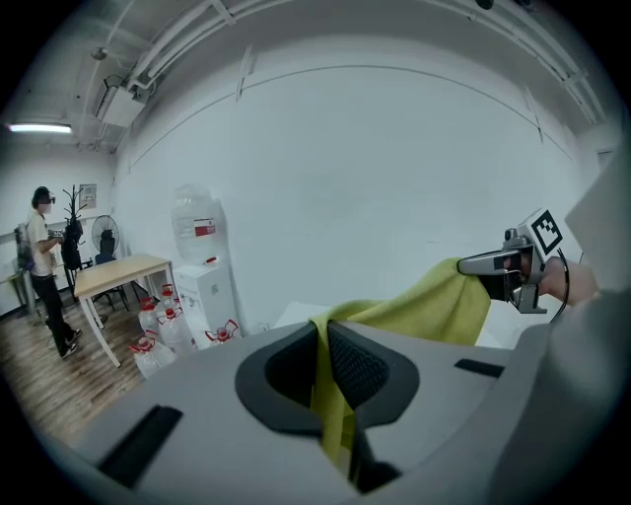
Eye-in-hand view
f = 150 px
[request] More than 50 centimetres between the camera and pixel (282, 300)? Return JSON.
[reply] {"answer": true}
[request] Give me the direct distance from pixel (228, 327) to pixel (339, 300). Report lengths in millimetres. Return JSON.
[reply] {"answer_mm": 712}
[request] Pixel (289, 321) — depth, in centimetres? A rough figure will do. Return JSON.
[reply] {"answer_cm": 56}
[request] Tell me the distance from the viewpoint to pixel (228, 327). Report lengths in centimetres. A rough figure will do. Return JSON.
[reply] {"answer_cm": 78}
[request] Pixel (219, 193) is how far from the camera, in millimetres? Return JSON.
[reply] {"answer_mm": 888}
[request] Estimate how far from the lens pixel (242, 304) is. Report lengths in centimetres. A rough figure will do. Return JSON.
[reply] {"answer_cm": 102}
